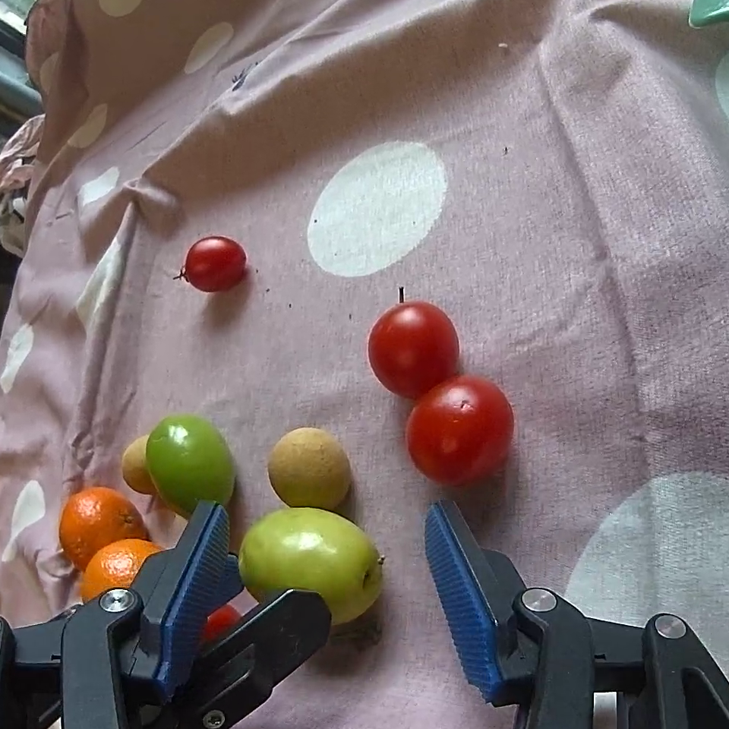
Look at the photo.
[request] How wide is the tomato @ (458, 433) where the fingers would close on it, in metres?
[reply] 0.030 metres
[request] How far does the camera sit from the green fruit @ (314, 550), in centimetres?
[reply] 12.1 centimetres
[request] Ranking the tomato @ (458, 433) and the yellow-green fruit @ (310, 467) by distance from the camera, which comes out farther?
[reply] the yellow-green fruit
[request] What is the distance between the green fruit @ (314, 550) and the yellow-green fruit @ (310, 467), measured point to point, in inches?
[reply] 1.2 inches
